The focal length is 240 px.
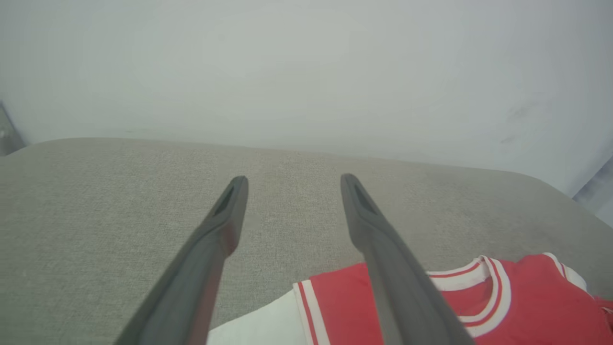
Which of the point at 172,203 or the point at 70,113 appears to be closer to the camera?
the point at 172,203

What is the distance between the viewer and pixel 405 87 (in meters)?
0.594

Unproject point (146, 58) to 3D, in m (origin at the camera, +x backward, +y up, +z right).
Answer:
(-0.507, 0.235, -0.351)

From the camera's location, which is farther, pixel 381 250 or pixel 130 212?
pixel 130 212

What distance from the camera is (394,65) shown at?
56.2 centimetres

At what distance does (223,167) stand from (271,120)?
27.8cm

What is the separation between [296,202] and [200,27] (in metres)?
0.434

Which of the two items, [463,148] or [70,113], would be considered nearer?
[70,113]

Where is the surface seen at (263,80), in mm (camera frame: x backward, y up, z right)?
(-554, 198, -97)

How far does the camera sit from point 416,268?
62 mm

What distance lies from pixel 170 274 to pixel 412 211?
0.338m

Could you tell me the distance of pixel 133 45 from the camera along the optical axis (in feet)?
1.614

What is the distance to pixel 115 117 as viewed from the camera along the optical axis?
1.889ft

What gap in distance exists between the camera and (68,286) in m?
0.186

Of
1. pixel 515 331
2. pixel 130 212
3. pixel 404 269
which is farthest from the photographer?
pixel 130 212

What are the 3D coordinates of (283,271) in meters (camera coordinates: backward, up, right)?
(-0.229, -0.105, -0.021)

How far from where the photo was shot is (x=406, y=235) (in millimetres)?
295

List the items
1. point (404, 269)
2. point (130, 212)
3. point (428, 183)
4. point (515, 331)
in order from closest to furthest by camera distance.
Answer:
point (404, 269) → point (515, 331) → point (130, 212) → point (428, 183)

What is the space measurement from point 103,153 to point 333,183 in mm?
363

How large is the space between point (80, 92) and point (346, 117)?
2.142 feet

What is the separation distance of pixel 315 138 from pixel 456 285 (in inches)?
18.61

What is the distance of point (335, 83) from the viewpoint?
57.2 cm

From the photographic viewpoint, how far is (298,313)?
0.649 feet
